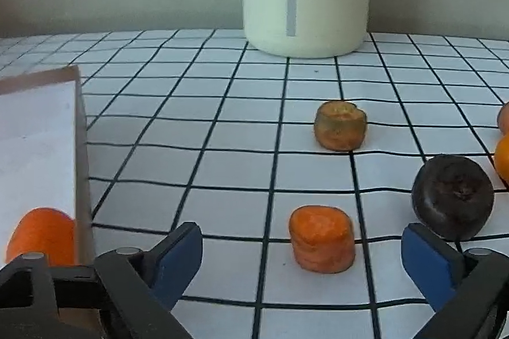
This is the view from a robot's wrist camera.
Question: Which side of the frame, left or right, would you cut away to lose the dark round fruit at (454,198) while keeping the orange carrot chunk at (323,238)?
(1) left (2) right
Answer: (2)

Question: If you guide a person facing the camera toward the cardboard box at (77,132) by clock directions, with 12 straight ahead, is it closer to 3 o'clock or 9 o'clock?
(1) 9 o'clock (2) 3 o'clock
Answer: (2)

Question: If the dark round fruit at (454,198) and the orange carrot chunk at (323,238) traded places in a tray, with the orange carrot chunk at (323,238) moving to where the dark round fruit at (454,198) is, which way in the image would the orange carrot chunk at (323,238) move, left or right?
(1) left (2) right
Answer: (2)

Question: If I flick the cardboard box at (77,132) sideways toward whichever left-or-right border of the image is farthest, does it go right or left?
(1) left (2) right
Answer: (2)

